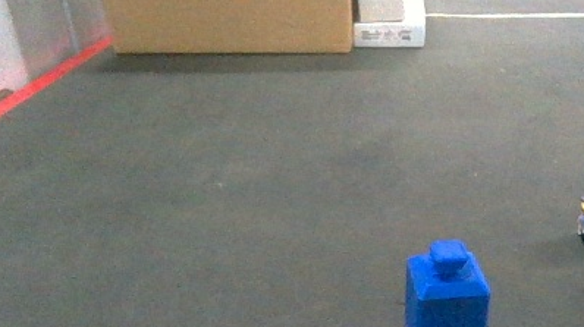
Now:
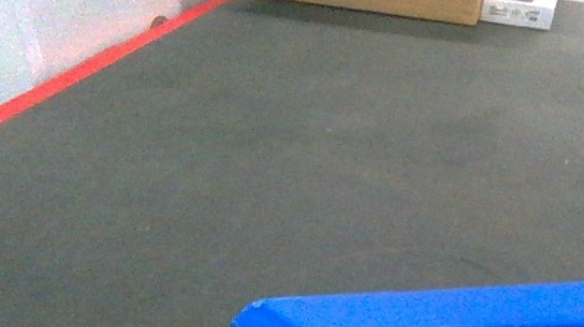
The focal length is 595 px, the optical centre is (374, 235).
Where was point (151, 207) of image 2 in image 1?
[22, 312]
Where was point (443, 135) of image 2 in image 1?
[344, 169]
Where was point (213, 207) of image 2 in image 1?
[100, 297]
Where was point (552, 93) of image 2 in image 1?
[443, 107]
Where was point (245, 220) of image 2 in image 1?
[141, 306]
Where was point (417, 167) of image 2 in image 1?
[324, 208]
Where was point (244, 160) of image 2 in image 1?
[128, 235]
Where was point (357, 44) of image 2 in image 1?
[232, 89]
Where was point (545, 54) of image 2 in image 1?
[426, 71]
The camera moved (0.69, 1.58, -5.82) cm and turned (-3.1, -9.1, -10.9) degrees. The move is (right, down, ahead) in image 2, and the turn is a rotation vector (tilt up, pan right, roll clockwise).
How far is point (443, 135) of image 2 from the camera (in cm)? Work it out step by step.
In image 1: (344, 169)
Lens distortion: small
Without the rotation = (344, 169) rotated by (3.1, 9.1, 10.9) degrees = (455, 140)
Shift in x = 455 − 443 = 12 px
Pixels from centre = 455 − 374 = 81 px
Depth = (focal length × move right − pixels from centre × move ahead) ÷ shift = (595 × 0.69 − 81 × (-5.82)) ÷ 12 = (410.55 − (-471.42)) ÷ 12 = 881.97 ÷ 12 = 73.5 cm
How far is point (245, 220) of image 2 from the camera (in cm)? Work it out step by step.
In image 1: (141, 306)
Lens distortion: small
Without the rotation = (141, 306) rotated by (3.1, 9.1, 10.9) degrees = (239, 237)
Shift in y = 237 − 220 = 17 px
Pixels from centre = 237 − 235 = 2 px
Depth = (focal length × move down − pixels from centre × move ahead) ÷ shift = (595 × 1.58 − 2 × (-5.82)) ÷ 17 = (940.1 − (-11.64)) ÷ 17 = 951.74 ÷ 17 = 56.0 cm
